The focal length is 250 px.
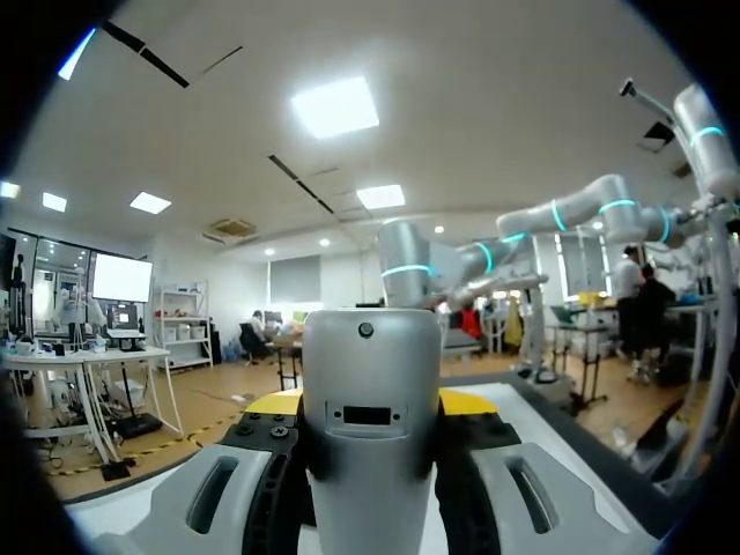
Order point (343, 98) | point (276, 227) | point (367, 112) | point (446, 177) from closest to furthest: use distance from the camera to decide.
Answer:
point (343, 98), point (367, 112), point (446, 177), point (276, 227)

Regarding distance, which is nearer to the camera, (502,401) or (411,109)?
(502,401)

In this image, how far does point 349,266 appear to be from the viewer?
5.271m

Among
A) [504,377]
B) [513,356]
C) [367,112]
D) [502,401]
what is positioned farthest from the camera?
[513,356]

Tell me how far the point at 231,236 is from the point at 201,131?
302.2 centimetres

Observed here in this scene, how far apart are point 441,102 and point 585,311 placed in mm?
4191

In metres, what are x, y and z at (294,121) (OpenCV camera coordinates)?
(-0.724, -1.455, 1.728)

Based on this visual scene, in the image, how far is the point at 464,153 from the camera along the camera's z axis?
2.319 metres

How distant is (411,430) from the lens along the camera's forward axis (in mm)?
70

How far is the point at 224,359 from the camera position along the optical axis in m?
4.410

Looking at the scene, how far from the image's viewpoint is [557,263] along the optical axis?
4263 mm

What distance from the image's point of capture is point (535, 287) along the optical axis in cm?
181.1

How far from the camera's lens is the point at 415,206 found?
374.1cm

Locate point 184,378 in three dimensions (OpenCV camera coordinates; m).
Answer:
(-2.990, 1.446, 2.752)

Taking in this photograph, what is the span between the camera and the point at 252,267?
553.0 centimetres

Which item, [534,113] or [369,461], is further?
[534,113]

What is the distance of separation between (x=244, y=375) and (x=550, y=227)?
433.0 cm

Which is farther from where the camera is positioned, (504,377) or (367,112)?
(367,112)

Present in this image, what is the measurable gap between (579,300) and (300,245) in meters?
5.868

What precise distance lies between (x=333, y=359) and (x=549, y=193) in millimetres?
4336

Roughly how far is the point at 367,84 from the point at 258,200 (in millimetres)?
2346

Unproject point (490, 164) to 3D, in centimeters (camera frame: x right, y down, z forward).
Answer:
(140.5, -148.8, 250.0)

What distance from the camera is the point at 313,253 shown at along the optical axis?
537.1cm
